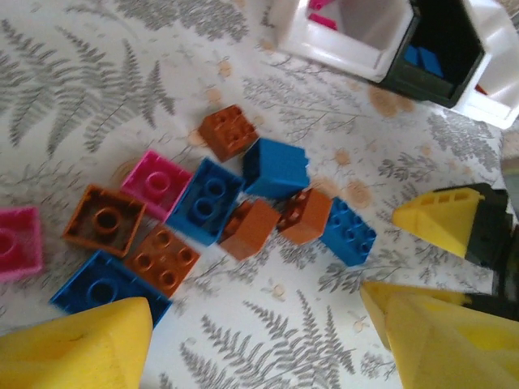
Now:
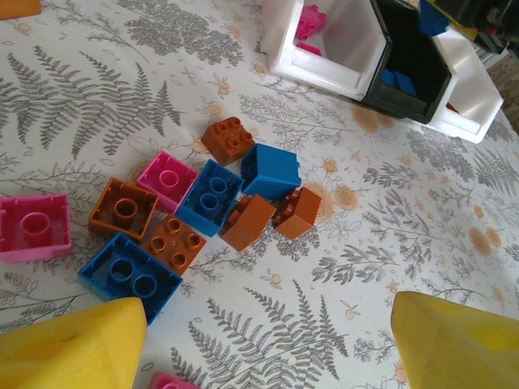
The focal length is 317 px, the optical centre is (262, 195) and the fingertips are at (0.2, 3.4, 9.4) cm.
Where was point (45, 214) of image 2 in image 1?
[10, 231]
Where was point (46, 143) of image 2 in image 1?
[17, 139]
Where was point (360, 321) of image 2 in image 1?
[369, 333]
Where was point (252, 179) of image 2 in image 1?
[254, 180]
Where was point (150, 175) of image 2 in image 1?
[136, 178]
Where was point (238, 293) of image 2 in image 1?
[237, 308]
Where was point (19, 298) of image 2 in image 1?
out of view
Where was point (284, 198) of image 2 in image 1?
[290, 198]
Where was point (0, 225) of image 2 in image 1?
out of view
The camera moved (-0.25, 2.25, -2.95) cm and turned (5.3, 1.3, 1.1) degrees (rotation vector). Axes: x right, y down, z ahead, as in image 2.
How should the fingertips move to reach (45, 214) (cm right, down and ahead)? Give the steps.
In image 1: (10, 231)
Lens distortion: small
Without the rotation = (10, 231) rotated by (-5.3, -1.3, -1.1) degrees = (-5, 267)
Parallax in y = 267 − 214 = 53 px
Pixels from centre = 267 − 195 = 72 px
Depth = (focal length × move down − pixels from centre × move ahead) / parallax = (317 × 2.25 − 72 × (-2.95)) / 53 = (713.25 − (-212.4)) / 53 = 925.65 / 53 = 17.5 cm
Right of the camera = (x − centre x) × depth / focal length = (45 − 262) × 17.5 / 317 = -12.0 cm
Down from the camera = (y − centre y) × depth / focal length = (214 − 195) × 17.5 / 317 = 1.0 cm
From the fingertips = (right, down, depth) − fingertips = (-12.0, 1.0, 17.5) − (0.2, 3.4, 9.4) = (-12.2, -2.4, 8.1) cm
Is that point where the fingertips would close? no
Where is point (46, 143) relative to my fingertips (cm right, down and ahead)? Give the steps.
In image 1: (17, 139)
Lens distortion: small
Without the rotation = (17, 139) rotated by (-5.3, -1.3, -1.1) degrees = (7, 173)
Parallax in x = 7 − 46 = -39 px
Pixels from centre = 7 − 262 = -255 px
Depth = (focal length × move right − pixels from centre × move ahead) / parallax = (317 × (-0.25) − (-255) × (-2.95)) / (-39) = (-79.25 − 752.25) / (-39) = -831.5 / (-39) = 21.3 cm
Right of the camera ≈ -14.7 cm
Down from the camera ≈ -3.5 cm
From the fingertips = (right, down, depth) − fingertips = (-14.7, -3.5, 21.3) − (0.2, 3.4, 9.4) = (-14.9, -6.9, 11.9) cm
Is that point where the fingertips would close? no
